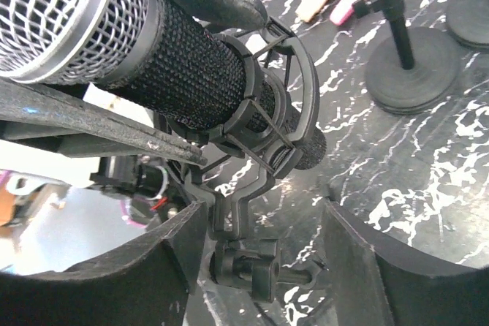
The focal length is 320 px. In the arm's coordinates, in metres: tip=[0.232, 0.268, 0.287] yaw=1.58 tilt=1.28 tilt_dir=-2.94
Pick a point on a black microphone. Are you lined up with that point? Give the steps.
Black microphone: pixel (115, 38)
Where the gripper would land if lowered vertically: (390, 249)
Error right in the picture: about 0.013 m, ignoring height (the point only appears left of the landing spot because of the viewpoint)
Error up in the picture: about 0.025 m
Picture right, in the arm's axes = (cos(yaw), sin(yaw)) = (cos(1.58), sin(1.58)) = (-0.009, 1.000)
Picture up, in the arm's axes = (-sin(yaw), cos(yaw)) = (-1.000, -0.009)
Move = error right * picture right + error up * picture up = 0.013 * (-0.009, 1.000) + 0.025 * (-1.000, -0.009) = (-0.025, 0.013) m
Target = tip + move = (0.232, 0.268) + (-0.025, 0.013) = (0.207, 0.281) m
Length of the move = sqrt((-0.025)^2 + 0.013^2) = 0.028 m
Lined up (within 0.02 m)? 0.028 >= 0.02, so no
